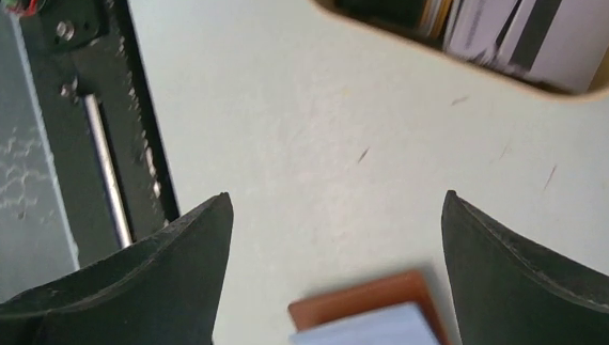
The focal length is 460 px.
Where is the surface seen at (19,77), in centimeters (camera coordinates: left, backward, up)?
(26.8, -45.0, 9.0)

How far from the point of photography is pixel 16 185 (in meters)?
0.48

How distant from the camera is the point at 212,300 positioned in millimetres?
128

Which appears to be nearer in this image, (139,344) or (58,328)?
(58,328)

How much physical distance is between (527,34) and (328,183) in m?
0.16

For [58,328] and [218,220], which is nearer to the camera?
[58,328]

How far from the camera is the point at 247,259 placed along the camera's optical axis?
1.187ft

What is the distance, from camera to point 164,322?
0.10 m

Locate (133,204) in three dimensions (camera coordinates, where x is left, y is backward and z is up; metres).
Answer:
(0.146, -0.408, -0.027)

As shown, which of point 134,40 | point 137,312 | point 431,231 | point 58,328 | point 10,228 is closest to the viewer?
point 58,328

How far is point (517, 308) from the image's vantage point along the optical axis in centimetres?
8.4

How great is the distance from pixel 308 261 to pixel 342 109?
0.11 meters

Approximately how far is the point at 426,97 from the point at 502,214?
8.3 centimetres

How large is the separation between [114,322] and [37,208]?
45.4cm

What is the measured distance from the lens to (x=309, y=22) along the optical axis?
0.31 metres

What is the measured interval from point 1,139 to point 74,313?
1.629 feet

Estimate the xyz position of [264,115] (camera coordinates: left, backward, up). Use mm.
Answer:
(28, -334, 41)

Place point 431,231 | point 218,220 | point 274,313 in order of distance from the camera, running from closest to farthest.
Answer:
1. point 218,220
2. point 431,231
3. point 274,313

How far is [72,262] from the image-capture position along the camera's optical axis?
454 millimetres

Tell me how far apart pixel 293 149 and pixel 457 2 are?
0.15 meters

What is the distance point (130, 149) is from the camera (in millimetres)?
399

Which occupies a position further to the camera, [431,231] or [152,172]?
[152,172]

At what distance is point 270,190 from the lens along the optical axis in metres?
0.34
